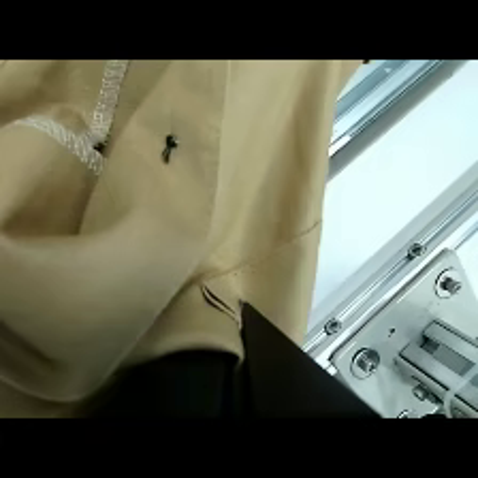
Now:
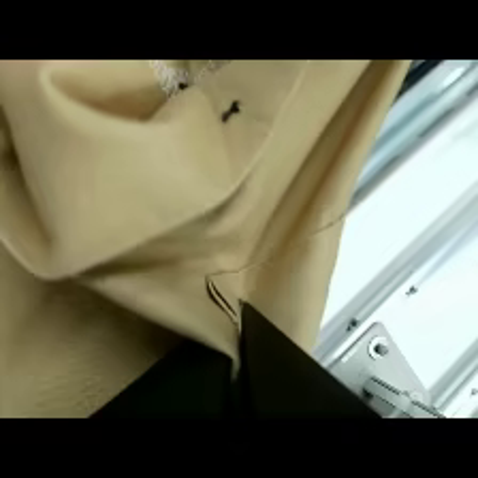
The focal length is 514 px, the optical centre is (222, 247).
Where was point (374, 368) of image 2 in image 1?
[440, 308]
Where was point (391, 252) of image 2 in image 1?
[476, 158]
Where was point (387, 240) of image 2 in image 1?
[473, 140]
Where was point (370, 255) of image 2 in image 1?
[449, 160]
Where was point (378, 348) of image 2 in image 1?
[447, 284]
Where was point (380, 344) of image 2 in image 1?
[450, 279]
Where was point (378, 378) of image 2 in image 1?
[445, 322]
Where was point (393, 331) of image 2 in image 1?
[464, 262]
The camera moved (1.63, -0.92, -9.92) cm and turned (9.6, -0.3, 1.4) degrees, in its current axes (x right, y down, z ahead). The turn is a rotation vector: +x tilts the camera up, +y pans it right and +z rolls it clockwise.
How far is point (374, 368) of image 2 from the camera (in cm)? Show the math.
In image 1: (440, 308)
Lens distortion: small
Corrected for the turn = (440, 308) rotated by (-9.6, 0.3, -1.4) degrees = (453, 393)
Shift in x = 453 - 374 = 79 px
Pixels from centre = 453 - 222 = 231 px
Depth = (focal length · move right - pixels from centre · move ahead) / shift = (514 · 1.63 - 231 · (-9.92)) / 79 = (837.82 - (-2291.52)) / 79 = 3129.34 / 79 = 39.6 cm
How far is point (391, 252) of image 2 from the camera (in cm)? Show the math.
In image 1: (476, 158)
Lens distortion: small
Corrected for the turn = (476, 158) rotated by (-9.6, 0.3, -1.4) degrees = (474, 239)
Shift in x = 474 - 391 = 83 px
Pixels from centre = 474 - 222 = 252 px
Depth = (focal length · move right - pixels from centre · move ahead) / shift = (514 · 1.63 - 252 · (-9.92)) / 83 = (837.82 - (-2499.84)) / 83 = 3337.66 / 83 = 40.2 cm
